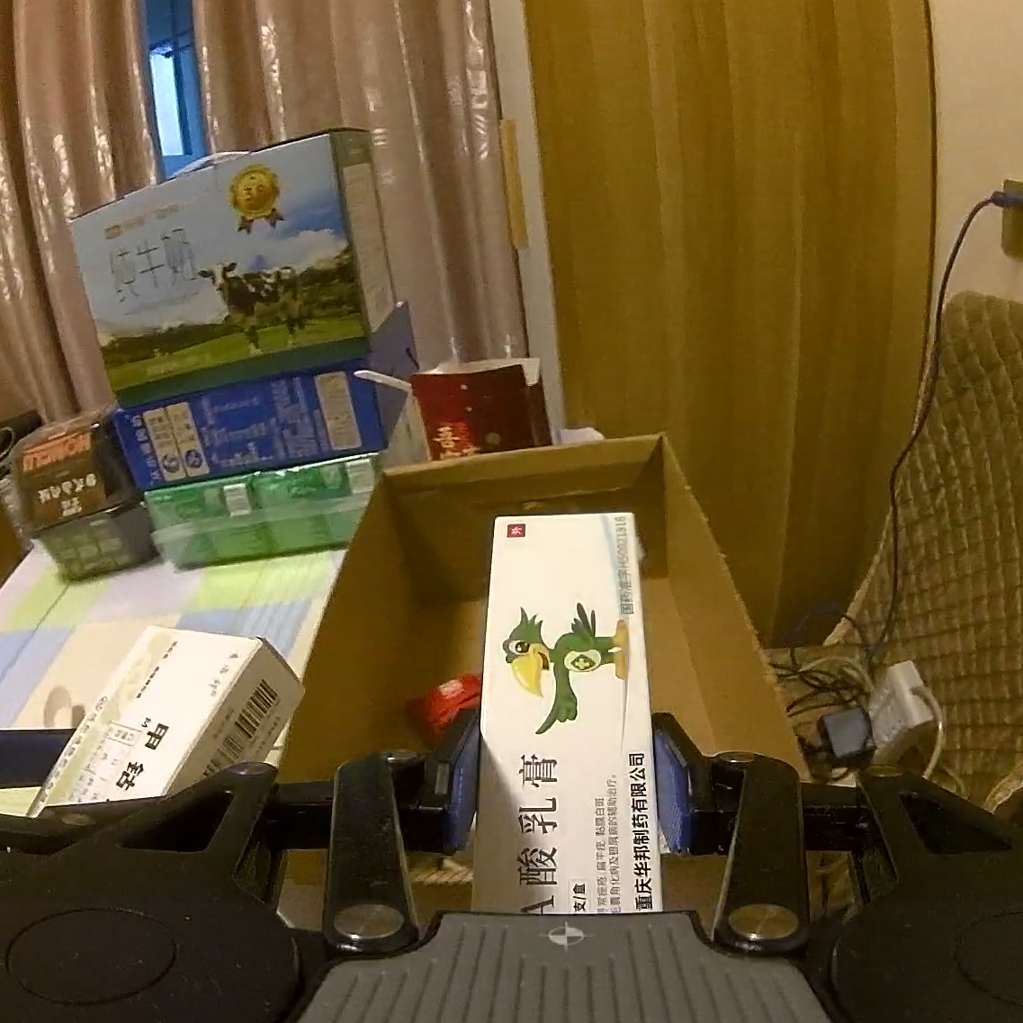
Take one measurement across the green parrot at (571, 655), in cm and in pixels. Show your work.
True size ≈ 2.6 cm
Edges: (517, 678), (626, 632)
Size in pixels = √((626 − 517)² + (678 − 632)²) = 118 px
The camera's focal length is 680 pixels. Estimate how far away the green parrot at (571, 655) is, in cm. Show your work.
Depth = focal length × true size / size in pixels = 680 × 2.6 / 118 = 15.0 cm
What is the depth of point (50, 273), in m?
1.23
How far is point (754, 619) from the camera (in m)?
1.03
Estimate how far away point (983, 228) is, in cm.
61.1
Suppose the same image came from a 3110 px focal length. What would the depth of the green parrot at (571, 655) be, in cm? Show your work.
Depth = focal length × true size / size in pixels = 3110 × 2.6 / 118 = 68.5 cm
